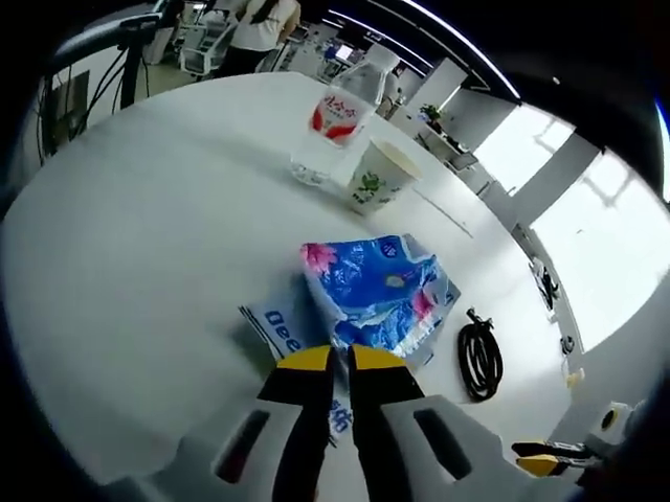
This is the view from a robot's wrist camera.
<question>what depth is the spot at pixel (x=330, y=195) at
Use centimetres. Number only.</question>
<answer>26.1</answer>
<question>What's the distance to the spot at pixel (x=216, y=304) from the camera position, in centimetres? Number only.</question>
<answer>12.4</answer>
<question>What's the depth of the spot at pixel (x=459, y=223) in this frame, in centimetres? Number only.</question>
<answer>48.4</answer>
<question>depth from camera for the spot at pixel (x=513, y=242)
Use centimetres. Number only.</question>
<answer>100.7</answer>
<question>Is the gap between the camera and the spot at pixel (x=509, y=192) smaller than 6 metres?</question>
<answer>Yes</answer>
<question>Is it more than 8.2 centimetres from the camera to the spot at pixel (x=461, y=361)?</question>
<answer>Yes</answer>
